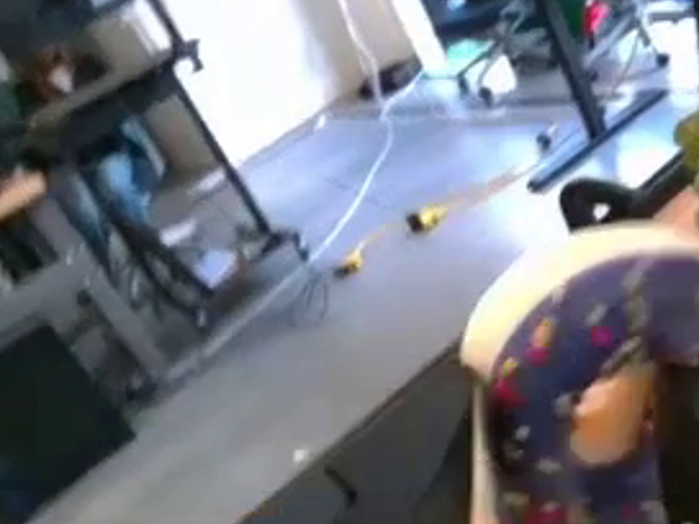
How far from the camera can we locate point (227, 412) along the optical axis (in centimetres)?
263.5

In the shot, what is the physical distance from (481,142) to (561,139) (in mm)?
524

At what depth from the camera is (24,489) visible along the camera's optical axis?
260.0cm

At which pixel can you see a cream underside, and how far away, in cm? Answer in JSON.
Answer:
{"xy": [520, 299], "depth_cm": 10.0}

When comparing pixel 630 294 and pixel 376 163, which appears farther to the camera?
pixel 376 163

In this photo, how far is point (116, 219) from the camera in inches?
126.44

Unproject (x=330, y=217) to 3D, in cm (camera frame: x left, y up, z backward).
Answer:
(7.3, 20.9, -396.2)

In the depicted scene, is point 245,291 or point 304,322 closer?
point 304,322

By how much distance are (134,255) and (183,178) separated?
1.012 meters

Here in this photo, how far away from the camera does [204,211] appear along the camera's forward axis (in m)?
4.056

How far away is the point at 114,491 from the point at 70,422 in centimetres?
28.0

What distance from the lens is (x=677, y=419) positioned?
0.091 metres

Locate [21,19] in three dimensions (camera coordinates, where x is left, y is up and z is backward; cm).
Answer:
(121.1, 91.7, -339.0)

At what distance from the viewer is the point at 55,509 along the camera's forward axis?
2588 mm

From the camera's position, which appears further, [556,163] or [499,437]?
[556,163]

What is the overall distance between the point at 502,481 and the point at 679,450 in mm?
22

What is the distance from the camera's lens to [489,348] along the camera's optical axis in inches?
3.94

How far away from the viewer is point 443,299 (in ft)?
8.760
